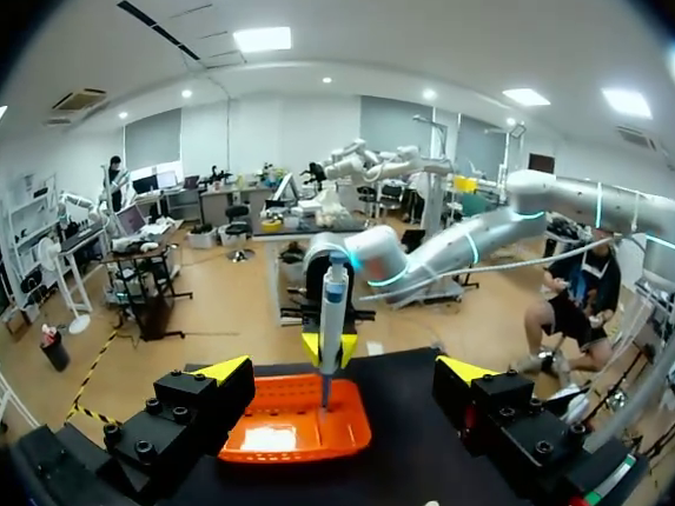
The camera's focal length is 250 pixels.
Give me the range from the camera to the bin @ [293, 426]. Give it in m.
0.40
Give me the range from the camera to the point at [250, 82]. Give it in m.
3.19
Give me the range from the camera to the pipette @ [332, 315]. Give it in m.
0.25
